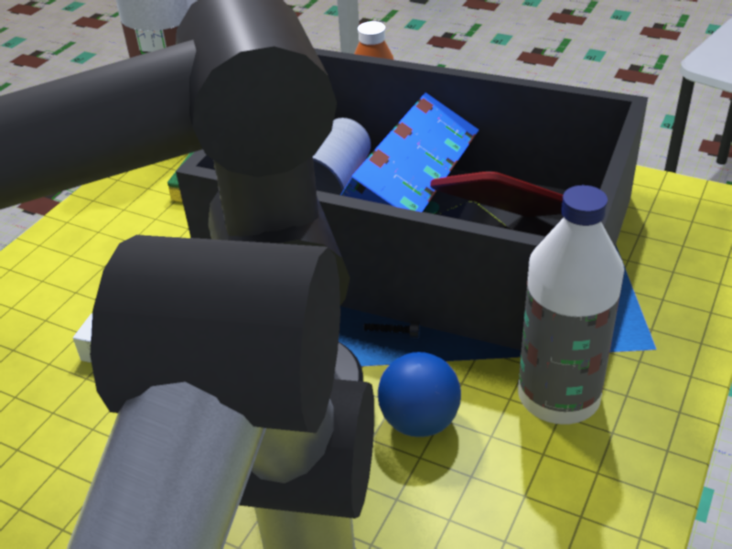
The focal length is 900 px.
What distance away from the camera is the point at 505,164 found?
98.0 cm

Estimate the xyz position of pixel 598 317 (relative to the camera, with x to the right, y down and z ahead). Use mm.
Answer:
(170, 32, 658)

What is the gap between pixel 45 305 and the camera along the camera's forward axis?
87.4cm

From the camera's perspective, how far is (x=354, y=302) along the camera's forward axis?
33.12 inches

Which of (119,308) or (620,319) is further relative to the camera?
(620,319)

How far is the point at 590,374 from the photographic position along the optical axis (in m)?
0.698

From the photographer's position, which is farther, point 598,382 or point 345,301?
point 345,301

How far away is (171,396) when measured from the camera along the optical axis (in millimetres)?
323

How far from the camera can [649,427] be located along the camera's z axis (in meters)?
0.725

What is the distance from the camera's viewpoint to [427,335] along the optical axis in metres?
0.817

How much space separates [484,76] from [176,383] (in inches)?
26.80

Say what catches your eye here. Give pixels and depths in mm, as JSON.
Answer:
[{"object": "phone", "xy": [501, 193], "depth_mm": 833}, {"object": "bottle", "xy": [570, 312], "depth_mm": 653}, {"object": "ball", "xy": [419, 394], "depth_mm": 686}, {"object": "box", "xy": [413, 157], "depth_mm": 865}]

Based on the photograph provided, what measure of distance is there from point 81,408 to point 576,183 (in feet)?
1.792

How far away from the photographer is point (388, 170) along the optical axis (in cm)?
83.2

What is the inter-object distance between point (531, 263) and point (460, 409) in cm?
15.1

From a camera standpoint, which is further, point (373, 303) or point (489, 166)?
point (489, 166)

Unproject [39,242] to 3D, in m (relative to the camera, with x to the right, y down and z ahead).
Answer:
(-0.344, -0.034, 0.952)

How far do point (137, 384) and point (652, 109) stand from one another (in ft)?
8.673
